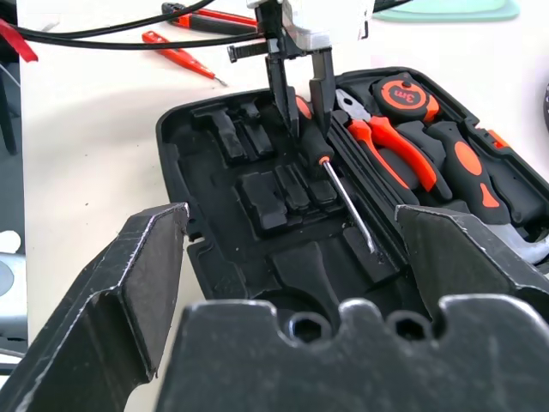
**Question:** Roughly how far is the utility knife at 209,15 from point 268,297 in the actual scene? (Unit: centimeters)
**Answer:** A string stretched from the utility knife at 209,15 to point 268,297 would measure 39.9 cm.

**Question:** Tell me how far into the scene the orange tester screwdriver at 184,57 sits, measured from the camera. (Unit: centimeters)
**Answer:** Looking through the camera, the orange tester screwdriver at 184,57 is about 38.6 cm away.

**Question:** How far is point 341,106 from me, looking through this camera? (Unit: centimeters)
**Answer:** The range from the camera to point 341,106 is 32.1 cm.

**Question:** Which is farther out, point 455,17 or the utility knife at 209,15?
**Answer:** When point 455,17 and the utility knife at 209,15 are compared by camera distance, the farther is point 455,17.

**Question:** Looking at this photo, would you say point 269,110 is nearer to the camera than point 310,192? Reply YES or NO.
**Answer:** NO

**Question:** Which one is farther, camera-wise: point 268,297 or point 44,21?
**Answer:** For point 268,297 versus point 44,21, the deeper object is point 44,21.

